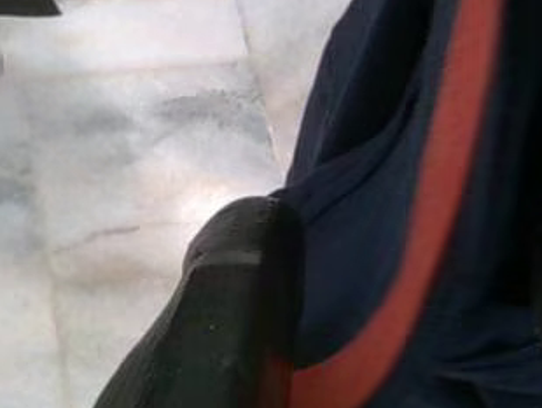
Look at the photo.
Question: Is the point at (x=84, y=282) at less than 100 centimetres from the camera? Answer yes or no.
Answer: yes

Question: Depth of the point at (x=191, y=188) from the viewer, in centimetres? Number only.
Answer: 86.7

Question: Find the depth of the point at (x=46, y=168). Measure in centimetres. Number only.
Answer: 88.9

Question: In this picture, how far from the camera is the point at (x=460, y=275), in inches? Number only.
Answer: 3.2

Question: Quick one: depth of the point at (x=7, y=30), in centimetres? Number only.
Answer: 97.9

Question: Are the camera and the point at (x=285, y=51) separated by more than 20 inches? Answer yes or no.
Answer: yes

